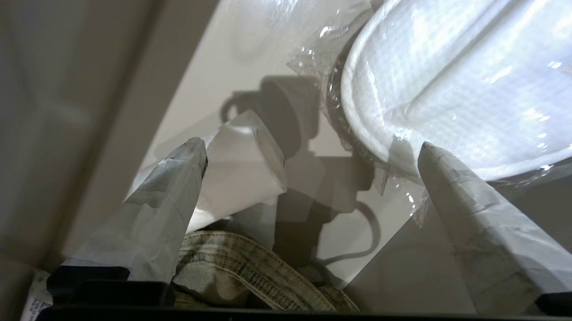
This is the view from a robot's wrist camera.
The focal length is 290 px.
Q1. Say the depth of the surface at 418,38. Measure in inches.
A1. 5.9 in

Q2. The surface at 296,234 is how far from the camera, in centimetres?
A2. 27.9 cm

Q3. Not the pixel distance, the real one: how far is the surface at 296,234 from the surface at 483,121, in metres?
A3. 0.183 m

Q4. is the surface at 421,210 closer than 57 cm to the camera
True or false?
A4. True

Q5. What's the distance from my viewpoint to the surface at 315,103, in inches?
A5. 8.9 in

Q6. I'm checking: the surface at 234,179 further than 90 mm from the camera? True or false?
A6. True

